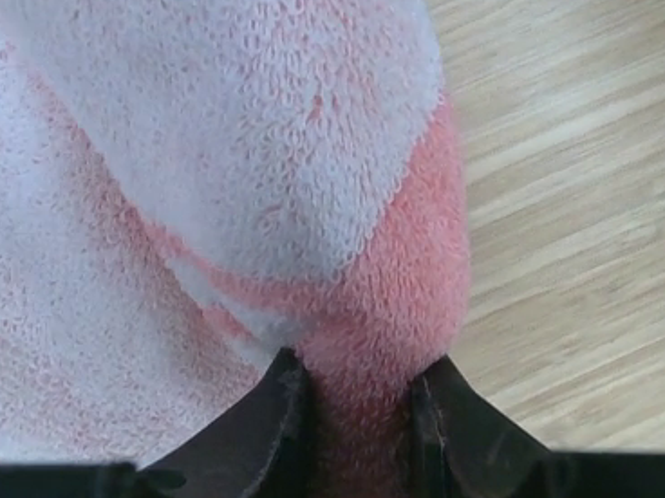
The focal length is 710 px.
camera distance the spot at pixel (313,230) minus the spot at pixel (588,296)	-7.2 cm.
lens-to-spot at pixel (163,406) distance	15.1 cm.
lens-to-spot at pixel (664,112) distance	16.2 cm.
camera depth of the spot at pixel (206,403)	14.8 cm.
